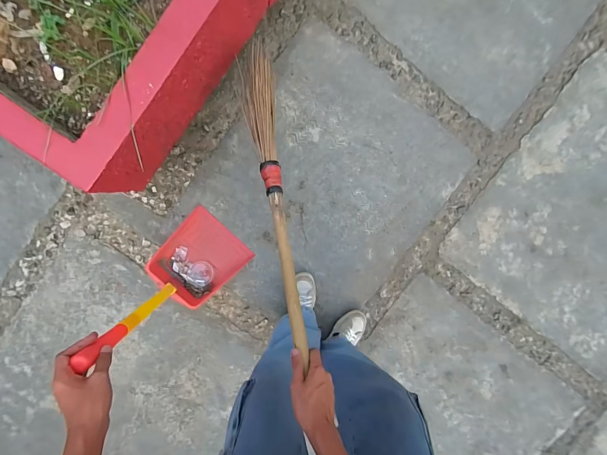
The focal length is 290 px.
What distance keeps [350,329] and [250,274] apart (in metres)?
0.431

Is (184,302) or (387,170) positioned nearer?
(184,302)

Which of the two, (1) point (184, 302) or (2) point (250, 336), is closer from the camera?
(1) point (184, 302)

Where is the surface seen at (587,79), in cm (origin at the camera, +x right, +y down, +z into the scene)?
(108.6, -56.8, 112.4)

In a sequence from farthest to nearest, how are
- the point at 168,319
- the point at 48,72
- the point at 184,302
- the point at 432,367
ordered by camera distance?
the point at 432,367 → the point at 168,319 → the point at 184,302 → the point at 48,72

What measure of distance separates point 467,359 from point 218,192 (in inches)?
48.47

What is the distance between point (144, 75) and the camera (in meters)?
0.637

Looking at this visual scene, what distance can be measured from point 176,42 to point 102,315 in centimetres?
99.3

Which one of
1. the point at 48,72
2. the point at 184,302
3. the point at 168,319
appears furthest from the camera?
the point at 168,319

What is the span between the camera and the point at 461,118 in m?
1.116

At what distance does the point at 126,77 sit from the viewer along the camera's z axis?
0.633 metres

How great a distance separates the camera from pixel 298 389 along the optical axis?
0.508 metres

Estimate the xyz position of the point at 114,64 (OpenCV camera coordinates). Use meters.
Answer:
(-0.444, -0.383, 0.688)

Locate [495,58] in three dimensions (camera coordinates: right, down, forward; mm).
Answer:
(705, -622, 1079)

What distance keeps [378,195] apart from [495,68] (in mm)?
627

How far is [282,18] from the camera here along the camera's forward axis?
1.037 meters

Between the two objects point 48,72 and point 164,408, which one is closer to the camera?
point 48,72

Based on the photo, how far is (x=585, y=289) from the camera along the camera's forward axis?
1.266m

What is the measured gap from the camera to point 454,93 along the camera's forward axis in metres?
1.090

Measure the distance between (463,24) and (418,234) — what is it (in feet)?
2.549

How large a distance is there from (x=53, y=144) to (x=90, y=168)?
0.273ft

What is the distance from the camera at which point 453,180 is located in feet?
3.762

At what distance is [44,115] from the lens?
633 millimetres
